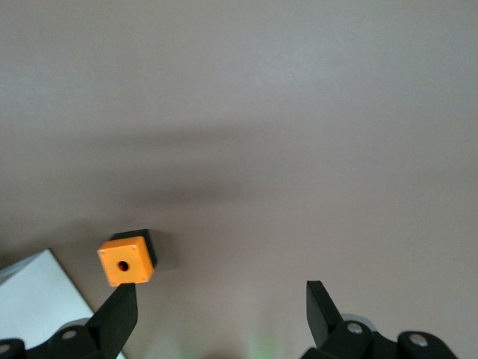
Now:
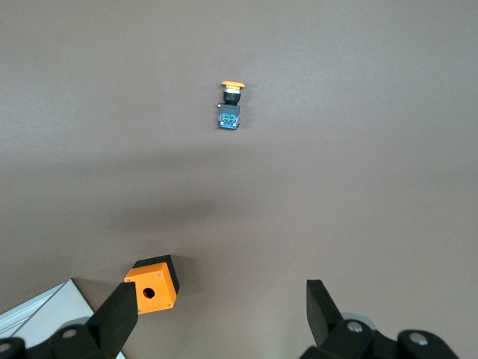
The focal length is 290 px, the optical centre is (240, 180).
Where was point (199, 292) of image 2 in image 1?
[177, 268]
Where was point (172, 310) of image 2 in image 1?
[147, 283]
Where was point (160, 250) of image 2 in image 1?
[138, 224]
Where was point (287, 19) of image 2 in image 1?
out of view
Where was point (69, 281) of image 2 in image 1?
[46, 251]
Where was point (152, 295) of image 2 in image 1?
[127, 268]
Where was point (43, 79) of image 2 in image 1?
[13, 38]
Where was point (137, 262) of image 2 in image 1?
[113, 235]
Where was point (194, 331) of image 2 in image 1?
[172, 306]
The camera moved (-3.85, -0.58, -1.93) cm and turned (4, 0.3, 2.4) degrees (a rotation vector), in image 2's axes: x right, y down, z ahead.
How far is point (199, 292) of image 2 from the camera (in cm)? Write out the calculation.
Match in image 1: (177, 268)
Lens distortion: small
Without the rotation = (177, 268) rotated by (-4, -0.3, -2.4) degrees = (178, 293)
Disparity in x = 178 - 199 = -21 px
Pixels from centre = 178 - 240 = -62 px
Depth = (focal length × move right - pixels from centre × move ahead) / disparity = (290 × (-3.85) - (-62) × (-1.93)) / (-21) = (-1116.5 - 119.66) / (-21) = -1236.16 / (-21) = 58.9 cm
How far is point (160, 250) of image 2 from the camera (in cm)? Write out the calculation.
Match in image 1: (138, 224)
Lens distortion: small
Without the rotation = (138, 224) rotated by (-4, -0.3, -2.4) degrees = (137, 249)
Disparity in x = 137 - 160 = -23 px
Pixels from centre = 137 - 240 = -103 px
Depth = (focal length × move right - pixels from centre × move ahead) / disparity = (290 × (-3.85) - (-103) × (-1.93)) / (-23) = (-1116.5 - 198.79) / (-23) = -1315.29 / (-23) = 57.2 cm
